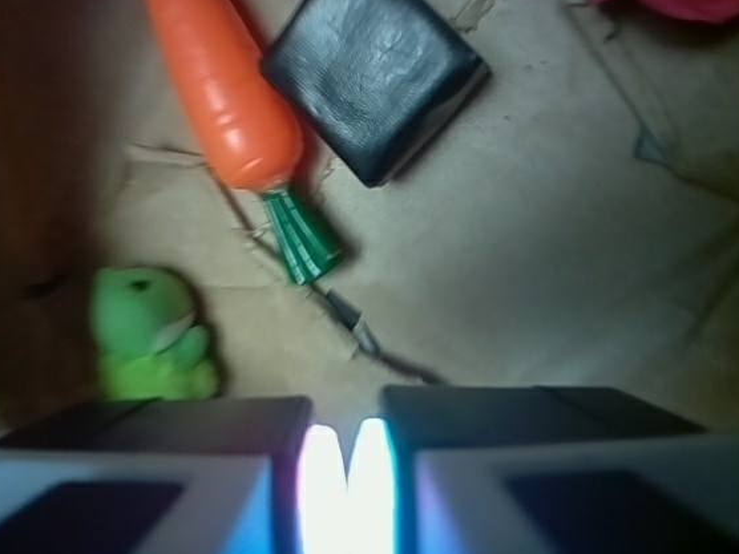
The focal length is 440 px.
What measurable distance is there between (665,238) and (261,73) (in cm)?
12.3

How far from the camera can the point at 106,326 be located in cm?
14.6

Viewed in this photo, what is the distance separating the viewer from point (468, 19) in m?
0.121

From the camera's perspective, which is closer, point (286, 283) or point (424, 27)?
point (424, 27)

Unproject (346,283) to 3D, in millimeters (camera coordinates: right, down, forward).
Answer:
(-8, 2, 154)

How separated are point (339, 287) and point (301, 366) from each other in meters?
0.037

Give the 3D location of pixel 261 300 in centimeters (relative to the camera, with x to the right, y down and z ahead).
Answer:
(-4.1, 0.9, 16.4)

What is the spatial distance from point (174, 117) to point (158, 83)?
0.043ft

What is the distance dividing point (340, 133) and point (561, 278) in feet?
0.256

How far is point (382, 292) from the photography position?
15.3 centimetres

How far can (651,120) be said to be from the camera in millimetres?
116

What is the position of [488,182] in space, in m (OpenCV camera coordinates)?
(0.035, -0.028, 0.133)

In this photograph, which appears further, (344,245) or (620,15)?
(344,245)

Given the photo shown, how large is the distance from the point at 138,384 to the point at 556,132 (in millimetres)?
159

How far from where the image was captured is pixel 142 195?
0.530 ft

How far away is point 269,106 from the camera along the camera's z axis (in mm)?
122

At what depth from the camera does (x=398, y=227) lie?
0.145 m

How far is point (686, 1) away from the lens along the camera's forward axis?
90 mm

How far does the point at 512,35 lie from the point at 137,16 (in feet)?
0.400

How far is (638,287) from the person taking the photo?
0.426ft

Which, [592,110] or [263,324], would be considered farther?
[263,324]
